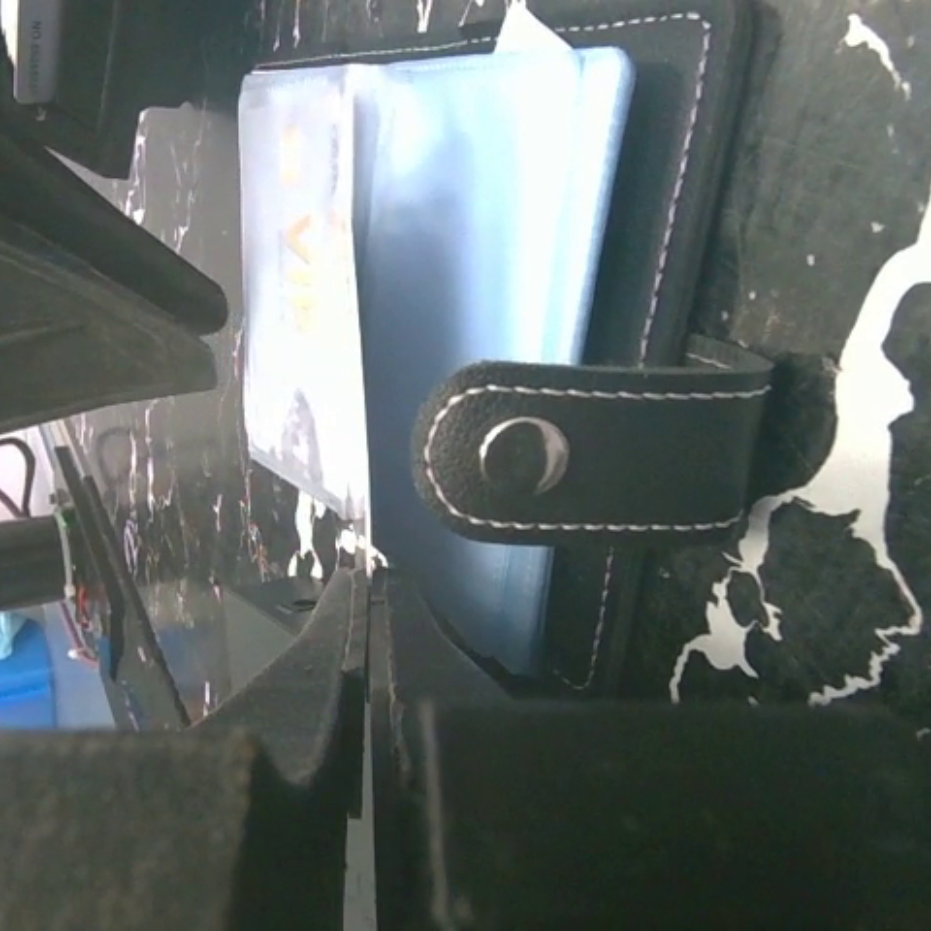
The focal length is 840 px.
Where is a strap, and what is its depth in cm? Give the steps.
Location: (573, 454)
Endpoints: (416, 442), (753, 442)
Span in the image = 753 - 416 = 337 px
Real span: about 4.0 cm
Distance from the camera = focal length * real span / span in the image = 840 * 4.0 / 337 = 10.0 cm
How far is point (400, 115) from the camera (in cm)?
14.9
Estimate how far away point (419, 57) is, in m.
0.158
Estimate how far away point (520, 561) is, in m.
0.143
